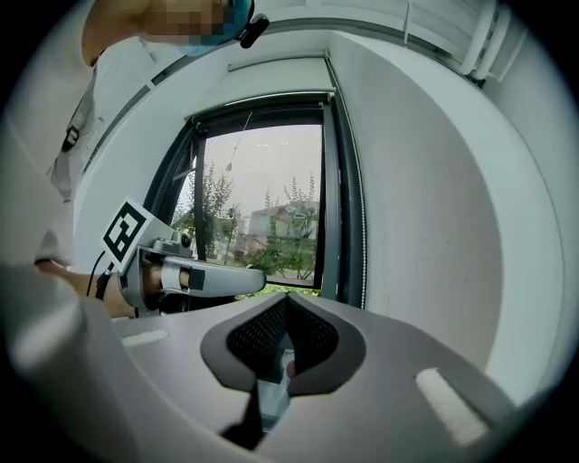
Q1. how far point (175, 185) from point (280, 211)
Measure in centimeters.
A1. 52.2 cm

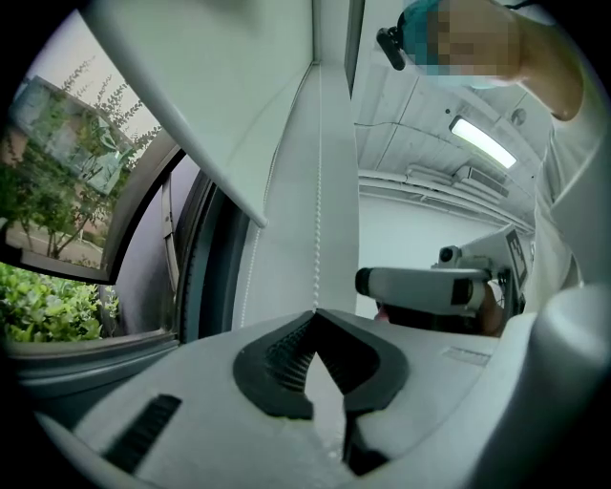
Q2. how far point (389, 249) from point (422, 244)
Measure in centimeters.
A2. 56.1 cm

